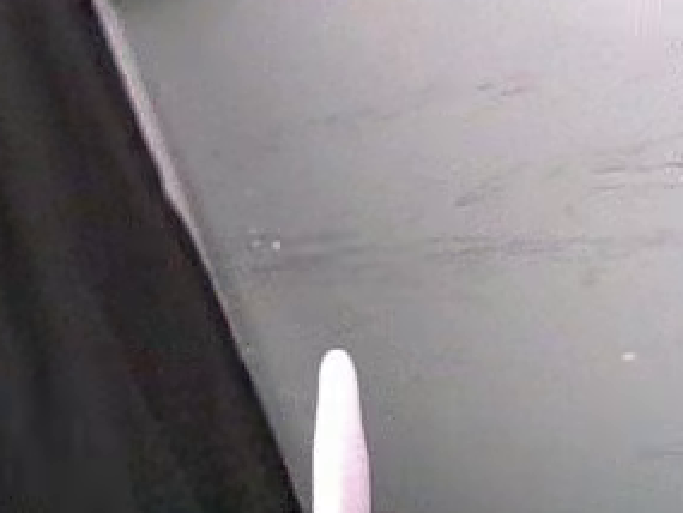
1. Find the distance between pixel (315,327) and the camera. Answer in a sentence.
Pixel (315,327) appears at a camera distance of 971 mm.
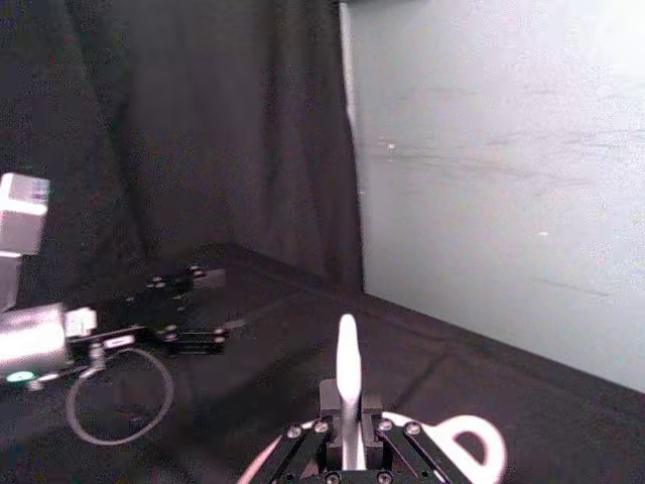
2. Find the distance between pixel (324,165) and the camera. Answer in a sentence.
Pixel (324,165) appears at a camera distance of 920 mm.
